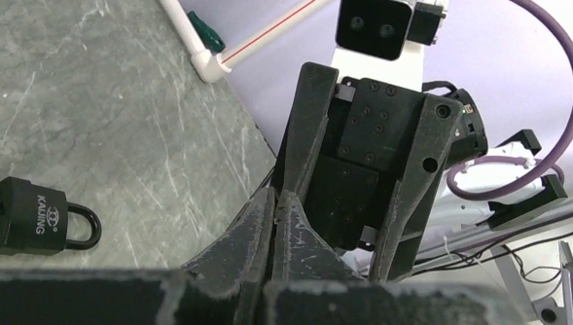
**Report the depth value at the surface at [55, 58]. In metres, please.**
0.439

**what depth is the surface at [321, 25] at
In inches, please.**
27.9

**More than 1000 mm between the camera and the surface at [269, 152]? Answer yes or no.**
no

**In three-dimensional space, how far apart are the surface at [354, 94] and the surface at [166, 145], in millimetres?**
349

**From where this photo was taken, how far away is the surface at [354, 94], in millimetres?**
237

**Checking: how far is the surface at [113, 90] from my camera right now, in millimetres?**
493

